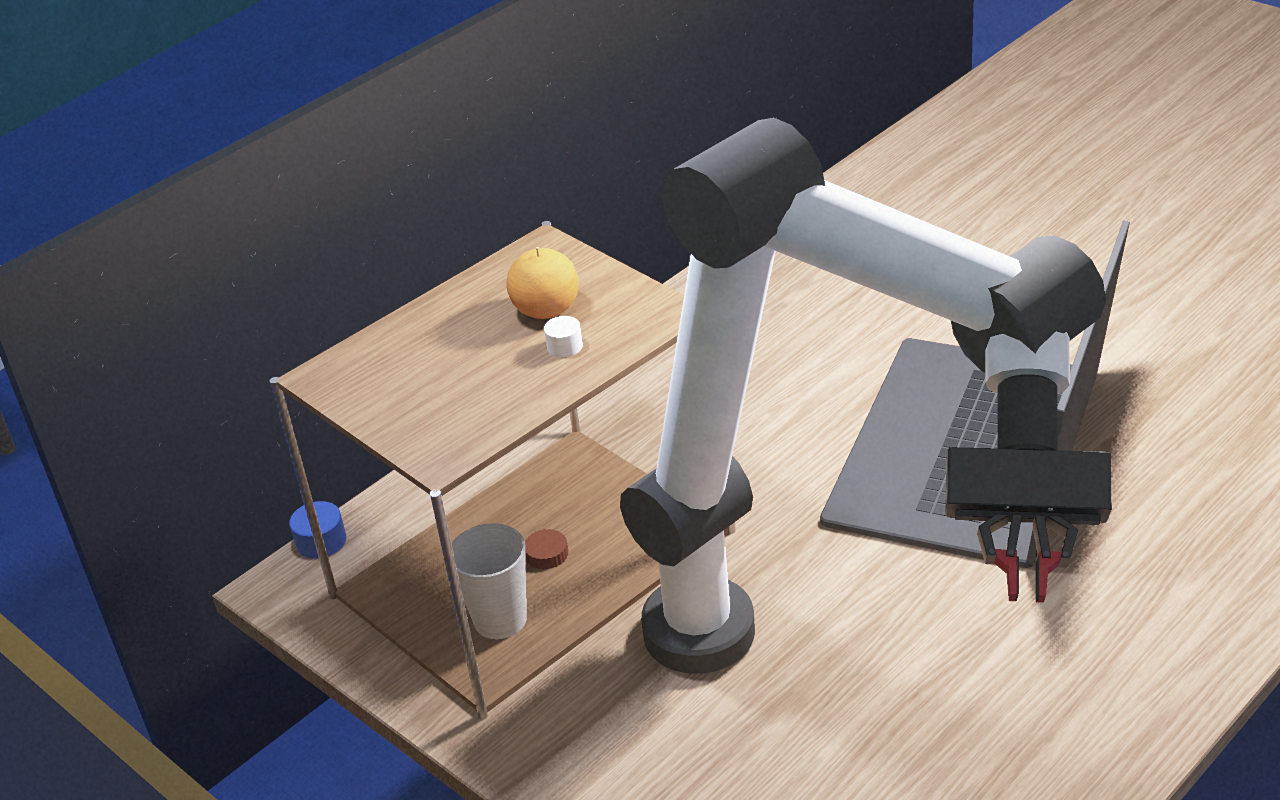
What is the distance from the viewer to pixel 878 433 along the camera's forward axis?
6.844ft

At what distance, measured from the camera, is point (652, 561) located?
1.956 metres

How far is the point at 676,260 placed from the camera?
290.3cm

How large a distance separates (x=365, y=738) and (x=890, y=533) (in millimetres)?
1008

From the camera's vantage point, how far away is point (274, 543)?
2.468 meters

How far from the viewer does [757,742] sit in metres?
1.754

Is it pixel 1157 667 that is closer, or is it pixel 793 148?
pixel 793 148

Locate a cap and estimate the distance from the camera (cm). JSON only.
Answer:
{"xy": [546, 549], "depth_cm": 196.3}

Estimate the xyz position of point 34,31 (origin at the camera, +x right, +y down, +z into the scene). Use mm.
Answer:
(-1408, -857, 4137)

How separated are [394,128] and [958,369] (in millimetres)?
798

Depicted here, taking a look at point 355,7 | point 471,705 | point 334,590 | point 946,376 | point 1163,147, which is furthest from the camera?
point 355,7

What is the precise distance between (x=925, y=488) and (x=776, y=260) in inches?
20.18

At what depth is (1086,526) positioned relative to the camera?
1.950m

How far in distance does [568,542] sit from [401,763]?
73.1 centimetres

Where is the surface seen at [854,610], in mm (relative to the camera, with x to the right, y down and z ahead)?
(227, 223, 1883)

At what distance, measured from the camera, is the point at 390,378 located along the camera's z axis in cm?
176.7

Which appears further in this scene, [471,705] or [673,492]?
[471,705]

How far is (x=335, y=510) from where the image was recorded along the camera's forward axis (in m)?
2.027
